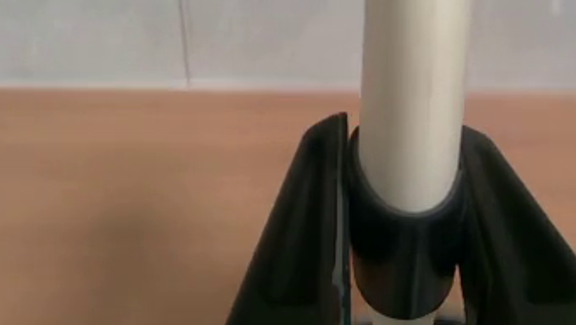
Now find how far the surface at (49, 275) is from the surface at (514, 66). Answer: 56.4 centimeters.
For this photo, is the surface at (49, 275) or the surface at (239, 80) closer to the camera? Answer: The surface at (49, 275).
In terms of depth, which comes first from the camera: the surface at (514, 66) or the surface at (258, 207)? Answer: The surface at (258, 207).
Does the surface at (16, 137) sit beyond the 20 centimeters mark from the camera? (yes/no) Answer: Yes.
